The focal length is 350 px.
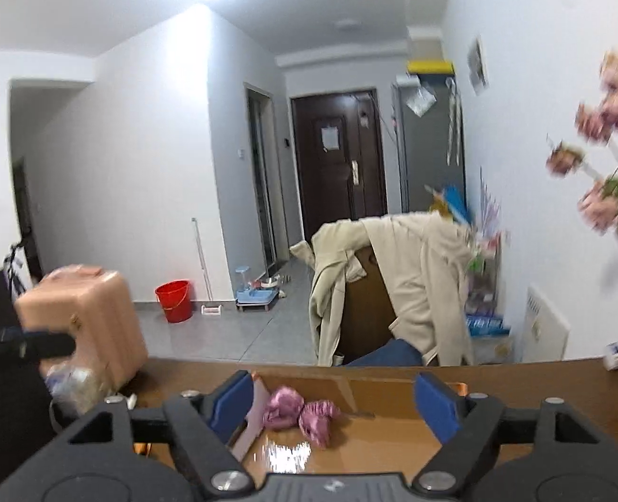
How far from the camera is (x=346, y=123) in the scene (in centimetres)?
445.3

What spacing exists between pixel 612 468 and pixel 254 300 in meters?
2.90

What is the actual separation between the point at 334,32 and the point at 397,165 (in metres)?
1.89

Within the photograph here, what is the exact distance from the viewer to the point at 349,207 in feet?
15.51

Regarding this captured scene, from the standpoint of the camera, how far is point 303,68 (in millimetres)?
4332

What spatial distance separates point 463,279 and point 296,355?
4.517 ft

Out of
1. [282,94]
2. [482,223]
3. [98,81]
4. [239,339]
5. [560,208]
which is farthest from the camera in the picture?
[282,94]

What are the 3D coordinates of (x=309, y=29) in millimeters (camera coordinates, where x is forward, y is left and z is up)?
(3311, 44, 2445)

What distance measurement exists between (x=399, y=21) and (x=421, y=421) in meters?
3.84

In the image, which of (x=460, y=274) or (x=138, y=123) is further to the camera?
(x=138, y=123)

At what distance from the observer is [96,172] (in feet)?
9.73

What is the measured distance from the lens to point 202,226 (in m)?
2.85

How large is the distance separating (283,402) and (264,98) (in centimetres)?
395.0

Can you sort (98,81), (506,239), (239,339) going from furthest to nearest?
(98,81) > (239,339) > (506,239)

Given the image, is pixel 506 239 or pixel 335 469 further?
pixel 506 239

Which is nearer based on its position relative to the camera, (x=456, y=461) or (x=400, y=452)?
(x=456, y=461)

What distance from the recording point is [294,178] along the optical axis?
4712 mm

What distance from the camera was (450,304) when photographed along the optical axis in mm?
997

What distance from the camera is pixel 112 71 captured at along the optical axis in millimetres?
2674

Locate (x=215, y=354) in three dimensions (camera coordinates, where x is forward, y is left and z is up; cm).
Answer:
(226.0, 64.4, -68.1)

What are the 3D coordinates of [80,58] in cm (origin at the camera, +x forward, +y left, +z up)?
(254.4, 226.1, 196.9)

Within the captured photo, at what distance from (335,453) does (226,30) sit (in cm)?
346.8

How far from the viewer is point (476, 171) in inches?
88.28
